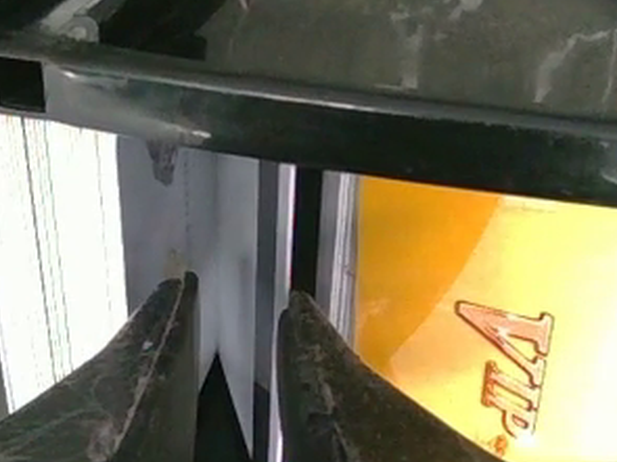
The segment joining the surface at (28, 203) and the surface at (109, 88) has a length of 2 inches.
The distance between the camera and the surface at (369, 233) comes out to 6 inches.
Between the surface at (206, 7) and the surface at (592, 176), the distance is 3 inches.
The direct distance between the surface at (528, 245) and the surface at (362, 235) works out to 1 inch.
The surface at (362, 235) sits 6 inches from the camera.
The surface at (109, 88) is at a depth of 4 inches.
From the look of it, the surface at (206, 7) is 5 inches from the camera.
